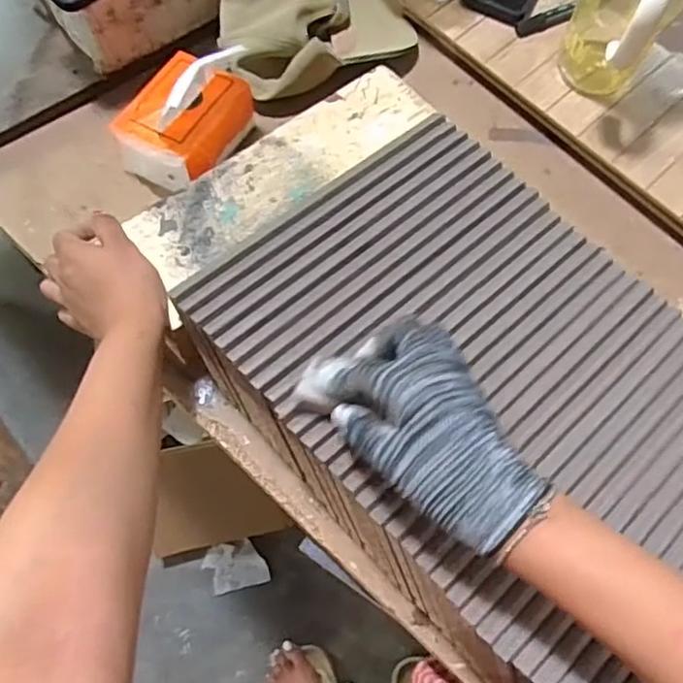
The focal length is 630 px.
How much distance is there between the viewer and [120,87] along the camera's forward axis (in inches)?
27.12

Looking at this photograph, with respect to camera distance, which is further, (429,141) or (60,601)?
(429,141)

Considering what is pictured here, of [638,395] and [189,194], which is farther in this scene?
[189,194]

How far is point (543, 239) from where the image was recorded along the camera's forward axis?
54.3 cm

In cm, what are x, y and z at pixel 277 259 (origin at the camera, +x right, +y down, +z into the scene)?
(-5.1, -6.5, 50.5)

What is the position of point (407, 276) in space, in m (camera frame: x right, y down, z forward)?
(0.055, -0.054, 0.522)

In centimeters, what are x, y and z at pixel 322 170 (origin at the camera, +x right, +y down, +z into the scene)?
(-1.7, -15.6, 57.5)

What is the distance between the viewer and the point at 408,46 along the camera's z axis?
73.2 centimetres

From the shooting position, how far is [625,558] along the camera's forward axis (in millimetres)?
325

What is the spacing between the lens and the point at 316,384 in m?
0.42

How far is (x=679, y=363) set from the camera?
0.49 m

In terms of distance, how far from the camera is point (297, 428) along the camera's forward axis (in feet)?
1.48

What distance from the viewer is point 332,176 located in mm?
574

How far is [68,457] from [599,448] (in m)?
0.36

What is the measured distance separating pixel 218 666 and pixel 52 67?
43.86 inches

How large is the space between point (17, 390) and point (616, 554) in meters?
1.45

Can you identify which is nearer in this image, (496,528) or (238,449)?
(496,528)

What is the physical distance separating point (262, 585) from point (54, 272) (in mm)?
985

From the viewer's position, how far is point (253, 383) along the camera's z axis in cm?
44.7

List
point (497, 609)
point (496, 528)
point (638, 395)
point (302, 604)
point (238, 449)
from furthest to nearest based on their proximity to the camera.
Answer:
point (302, 604), point (238, 449), point (638, 395), point (497, 609), point (496, 528)

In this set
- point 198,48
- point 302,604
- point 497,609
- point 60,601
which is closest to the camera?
point 60,601

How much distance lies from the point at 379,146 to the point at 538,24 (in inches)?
11.46

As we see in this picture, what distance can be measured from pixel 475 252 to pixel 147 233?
0.903 ft
